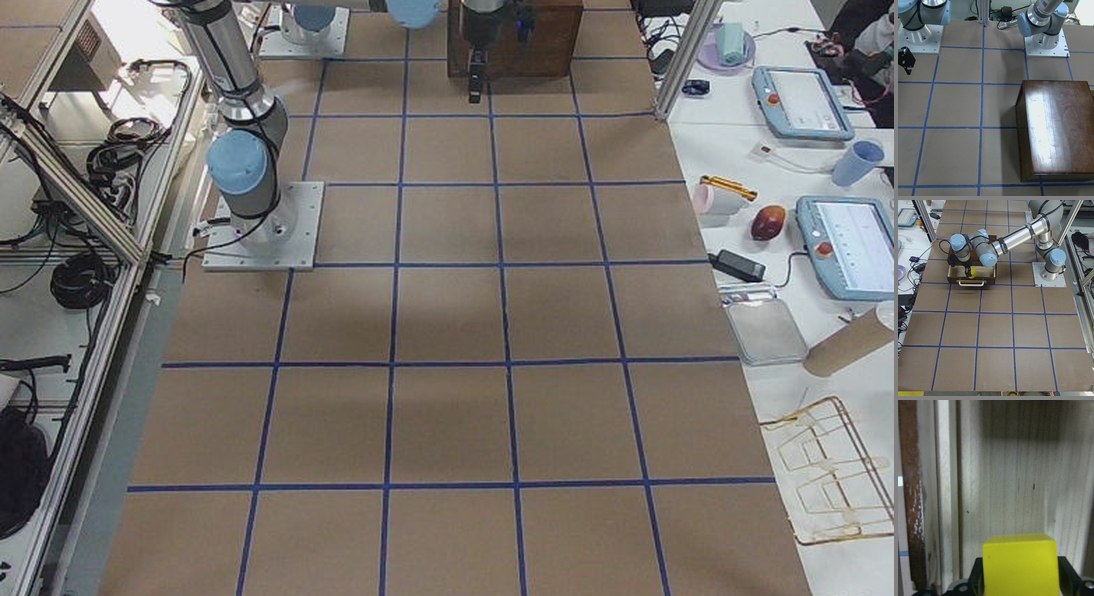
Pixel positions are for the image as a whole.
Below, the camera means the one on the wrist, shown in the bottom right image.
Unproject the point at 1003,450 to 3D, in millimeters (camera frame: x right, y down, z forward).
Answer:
(7, -42, 170)

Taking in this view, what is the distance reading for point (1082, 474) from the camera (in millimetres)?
180

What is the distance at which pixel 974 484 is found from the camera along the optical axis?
176 millimetres

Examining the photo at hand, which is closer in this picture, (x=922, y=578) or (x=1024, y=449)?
(x=922, y=578)

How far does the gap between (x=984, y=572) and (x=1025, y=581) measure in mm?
29

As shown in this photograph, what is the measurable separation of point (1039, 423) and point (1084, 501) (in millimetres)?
88

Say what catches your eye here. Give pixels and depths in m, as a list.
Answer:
- block (1019, 562): 0.125 m
- pale-wood drawer floor (1029, 481): 0.178 m

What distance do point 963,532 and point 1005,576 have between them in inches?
2.89

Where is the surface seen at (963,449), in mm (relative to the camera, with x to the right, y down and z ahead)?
(-28, -42, 167)

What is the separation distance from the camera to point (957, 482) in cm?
16.4

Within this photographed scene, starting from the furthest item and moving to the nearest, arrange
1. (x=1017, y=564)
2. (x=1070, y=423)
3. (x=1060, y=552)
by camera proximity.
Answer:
(x=1060, y=552)
(x=1070, y=423)
(x=1017, y=564)

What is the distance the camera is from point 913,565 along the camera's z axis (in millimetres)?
113

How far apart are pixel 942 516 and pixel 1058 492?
0.110 metres

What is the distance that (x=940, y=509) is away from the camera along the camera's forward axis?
0.446ft

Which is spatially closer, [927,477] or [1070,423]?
[927,477]

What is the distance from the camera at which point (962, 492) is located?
6.93 inches

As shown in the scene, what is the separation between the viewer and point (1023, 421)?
165 mm

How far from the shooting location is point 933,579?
128 mm
